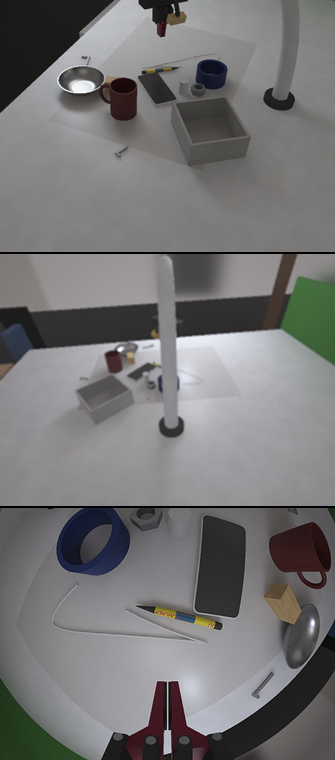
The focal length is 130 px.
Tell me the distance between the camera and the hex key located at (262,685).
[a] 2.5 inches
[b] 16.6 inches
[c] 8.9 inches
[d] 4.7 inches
c
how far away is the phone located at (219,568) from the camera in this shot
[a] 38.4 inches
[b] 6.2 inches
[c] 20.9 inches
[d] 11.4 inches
b
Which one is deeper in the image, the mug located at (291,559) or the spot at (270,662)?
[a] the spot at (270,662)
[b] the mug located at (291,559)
a
